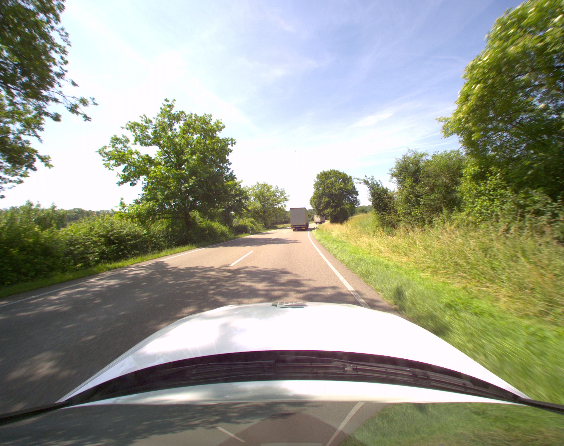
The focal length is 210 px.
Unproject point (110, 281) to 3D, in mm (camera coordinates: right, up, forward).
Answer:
(-4982, -1662, 5991)

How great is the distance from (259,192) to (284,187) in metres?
6.41

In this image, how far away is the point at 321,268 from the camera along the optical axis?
7075 millimetres

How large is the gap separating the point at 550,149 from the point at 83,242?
15757 millimetres

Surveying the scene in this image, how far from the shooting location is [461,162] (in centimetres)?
927

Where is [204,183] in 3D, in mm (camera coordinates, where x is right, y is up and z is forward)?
(-7151, 3320, 18594)

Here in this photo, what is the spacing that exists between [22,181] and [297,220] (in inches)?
1152

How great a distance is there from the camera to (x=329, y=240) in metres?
15.1

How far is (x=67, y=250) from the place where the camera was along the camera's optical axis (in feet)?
26.9

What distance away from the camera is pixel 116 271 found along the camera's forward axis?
7.43 metres

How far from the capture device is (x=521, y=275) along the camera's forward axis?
11.5 feet

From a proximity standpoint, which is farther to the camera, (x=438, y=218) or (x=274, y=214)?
(x=274, y=214)

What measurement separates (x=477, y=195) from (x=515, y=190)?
4.50ft

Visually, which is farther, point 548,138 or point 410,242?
point 410,242

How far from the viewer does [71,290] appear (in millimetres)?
5224

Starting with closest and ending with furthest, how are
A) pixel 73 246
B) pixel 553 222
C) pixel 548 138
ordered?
pixel 553 222, pixel 548 138, pixel 73 246

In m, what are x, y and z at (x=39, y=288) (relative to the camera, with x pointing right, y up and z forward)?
(-6.44, -1.72, 5.50)

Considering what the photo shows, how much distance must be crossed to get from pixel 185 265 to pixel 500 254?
9188mm

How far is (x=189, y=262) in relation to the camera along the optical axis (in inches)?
338

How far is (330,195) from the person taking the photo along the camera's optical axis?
4443 cm

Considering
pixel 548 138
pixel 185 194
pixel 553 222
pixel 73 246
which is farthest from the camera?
pixel 185 194

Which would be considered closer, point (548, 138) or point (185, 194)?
point (548, 138)

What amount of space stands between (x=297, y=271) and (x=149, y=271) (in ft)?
16.4
